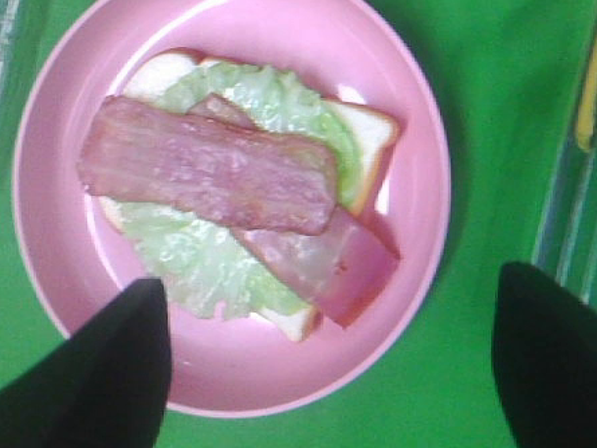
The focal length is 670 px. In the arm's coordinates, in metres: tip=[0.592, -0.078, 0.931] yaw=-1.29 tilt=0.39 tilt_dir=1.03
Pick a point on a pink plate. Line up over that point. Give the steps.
Pink plate: at (256, 8)
Going straight down, the gripper lands at: (421, 183)
Gap right in the picture ≈ -0.085 m
Gap up in the picture ≈ 0.081 m
Picture right, in the arm's axes = (cos(yaw), sin(yaw)) = (cos(-1.29), sin(-1.29)) = (0.277, -0.961)
Picture up, in the arm's axes = (-sin(yaw), cos(yaw)) = (0.961, 0.277)
Move = gap right · picture right + gap up · picture up = -0.085 · (0.277, -0.961) + 0.081 · (0.961, 0.277) = (0.054, 0.104) m
Target = tip + move = (0.592, -0.078) + (0.054, 0.104) = (0.646, 0.026) m
Distance to move = √(0.054² + 0.104²) = 0.117 m
Lined up before moving (within 0.02 m)? 0.117 ≥ 0.02, so no
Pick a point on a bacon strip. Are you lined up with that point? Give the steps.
Bacon strip: at (247, 179)
Going straight down, the gripper lands at: (421, 183)
Gap right in the picture ≈ -0.077 m
Gap up in the picture ≈ 0.001 m
Picture right, in the arm's axes = (cos(yaw), sin(yaw)) = (cos(-1.29), sin(-1.29)) = (0.277, -0.961)
Picture up, in the arm's axes = (-sin(yaw), cos(yaw)) = (0.961, 0.277)
Move = gap right · picture right + gap up · picture up = -0.077 · (0.277, -0.961) + 0.001 · (0.961, 0.277) = (-0.020, 0.074) m
Target = tip + move = (0.592, -0.078) + (-0.020, 0.074) = (0.572, -0.004) m
Distance to move = √((-0.020)² + 0.074²) = 0.077 m
Lined up (within 0.02 m)? 0.077 ≥ 0.02, so no
